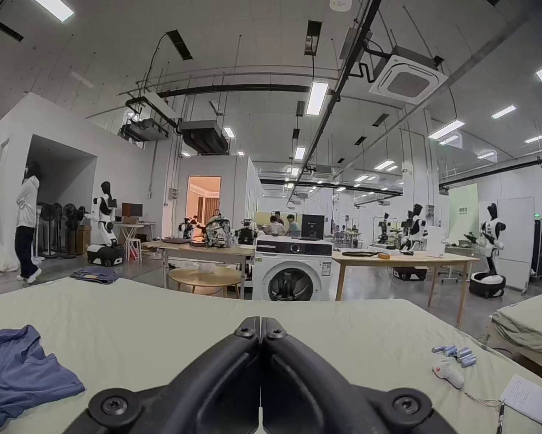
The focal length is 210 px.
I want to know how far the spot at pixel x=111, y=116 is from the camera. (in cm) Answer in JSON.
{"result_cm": 537.8}
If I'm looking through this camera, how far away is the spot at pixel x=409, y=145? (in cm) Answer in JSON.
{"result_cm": 589.7}
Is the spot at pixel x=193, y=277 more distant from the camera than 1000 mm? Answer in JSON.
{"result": true}
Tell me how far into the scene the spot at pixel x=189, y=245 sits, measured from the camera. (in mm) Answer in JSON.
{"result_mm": 1766}
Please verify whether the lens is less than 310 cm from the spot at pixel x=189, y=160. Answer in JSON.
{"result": false}
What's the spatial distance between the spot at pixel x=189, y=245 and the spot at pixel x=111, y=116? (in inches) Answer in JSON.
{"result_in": 278.9}
